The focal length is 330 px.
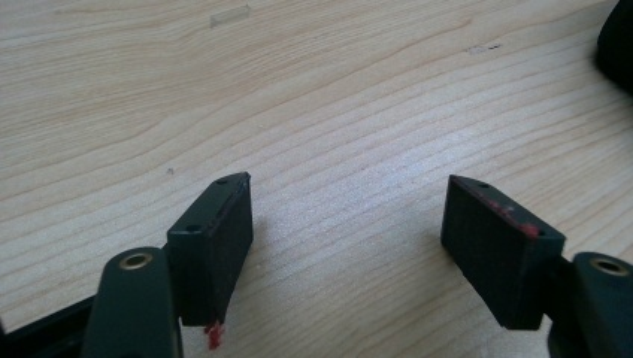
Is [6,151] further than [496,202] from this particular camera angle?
Yes

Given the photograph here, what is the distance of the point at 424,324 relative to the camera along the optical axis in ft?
0.312

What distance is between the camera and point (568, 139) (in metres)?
0.128

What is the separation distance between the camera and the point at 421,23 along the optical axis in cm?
16.4

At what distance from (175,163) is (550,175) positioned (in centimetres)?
14.1

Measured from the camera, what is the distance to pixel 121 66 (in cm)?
14.8

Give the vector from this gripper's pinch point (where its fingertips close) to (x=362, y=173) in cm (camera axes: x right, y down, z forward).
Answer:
(0.7, -0.9, 0.7)

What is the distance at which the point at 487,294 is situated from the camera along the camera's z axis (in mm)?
74

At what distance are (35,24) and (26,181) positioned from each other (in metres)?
0.097

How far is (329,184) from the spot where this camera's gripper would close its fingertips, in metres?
0.009

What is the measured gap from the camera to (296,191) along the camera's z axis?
0.384ft

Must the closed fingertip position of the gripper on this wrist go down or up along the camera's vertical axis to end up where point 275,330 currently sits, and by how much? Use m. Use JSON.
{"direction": "down", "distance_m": 0.037}

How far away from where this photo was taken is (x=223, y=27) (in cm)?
16.2

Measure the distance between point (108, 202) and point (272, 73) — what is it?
0.084m

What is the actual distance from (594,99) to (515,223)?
11.8 centimetres

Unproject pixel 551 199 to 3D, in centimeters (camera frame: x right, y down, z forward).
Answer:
(8.4, 0.7, 11.5)

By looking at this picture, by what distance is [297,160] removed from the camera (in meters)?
0.123

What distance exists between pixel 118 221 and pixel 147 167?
2.2cm

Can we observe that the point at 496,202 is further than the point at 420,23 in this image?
No

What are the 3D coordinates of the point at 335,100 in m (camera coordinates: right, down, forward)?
(0.008, -0.034, 0.138)

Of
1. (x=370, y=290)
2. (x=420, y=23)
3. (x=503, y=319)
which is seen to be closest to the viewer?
(x=503, y=319)

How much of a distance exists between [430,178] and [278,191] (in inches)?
2.21

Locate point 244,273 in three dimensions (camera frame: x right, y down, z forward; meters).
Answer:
(-0.023, 0.030, 0.103)

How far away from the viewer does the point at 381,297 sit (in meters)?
0.099

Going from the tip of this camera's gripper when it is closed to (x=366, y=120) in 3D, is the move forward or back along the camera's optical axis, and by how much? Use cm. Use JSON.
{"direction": "forward", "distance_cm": 2.0}

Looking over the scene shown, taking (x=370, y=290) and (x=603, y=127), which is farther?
(x=603, y=127)

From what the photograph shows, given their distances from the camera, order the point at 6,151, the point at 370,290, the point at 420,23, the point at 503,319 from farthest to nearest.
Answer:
the point at 420,23 → the point at 6,151 → the point at 370,290 → the point at 503,319
